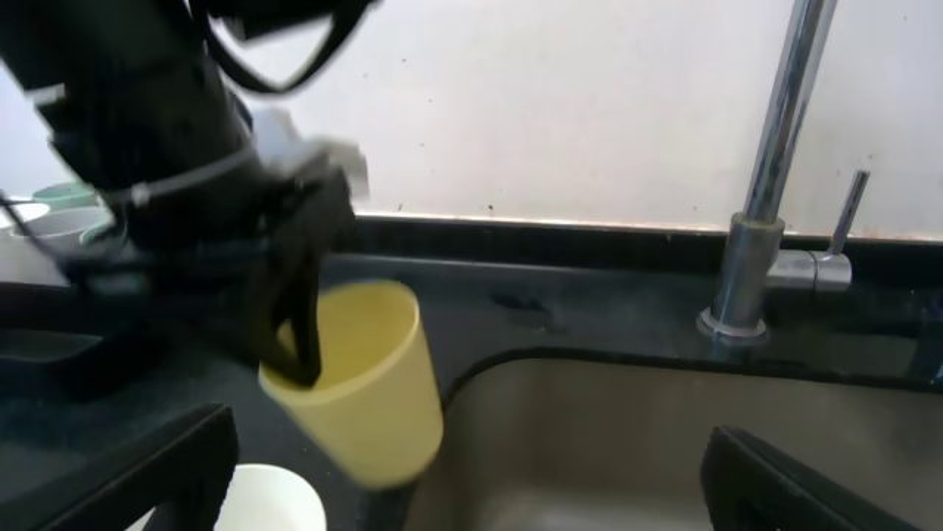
How big is the gap between the gripper tips and the yellow cup at (369, 412)?
13.2 centimeters
